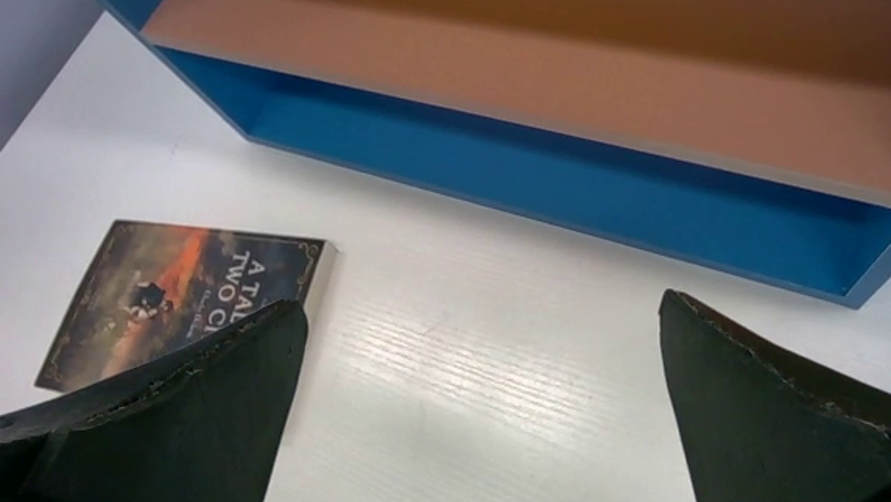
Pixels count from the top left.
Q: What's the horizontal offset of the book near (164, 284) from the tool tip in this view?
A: Left: 25.9 centimetres
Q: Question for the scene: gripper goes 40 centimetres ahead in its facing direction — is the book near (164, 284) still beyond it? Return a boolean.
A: False
